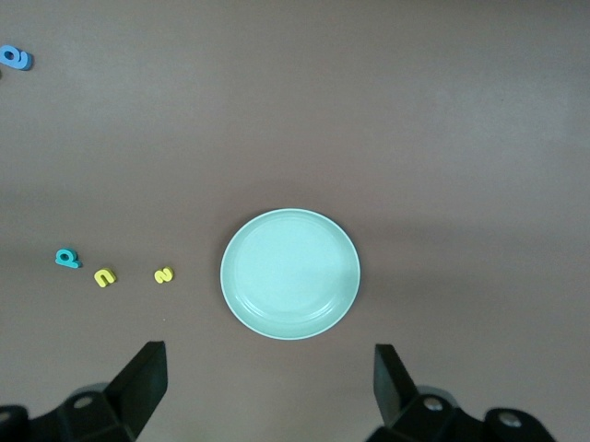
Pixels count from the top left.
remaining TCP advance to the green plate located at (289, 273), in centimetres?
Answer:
36.1 centimetres
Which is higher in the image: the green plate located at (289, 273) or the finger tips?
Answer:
the green plate located at (289, 273)
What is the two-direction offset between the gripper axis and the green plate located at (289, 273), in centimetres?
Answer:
right: 0.3 centimetres, then down: 5.9 centimetres
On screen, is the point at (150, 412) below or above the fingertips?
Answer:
below
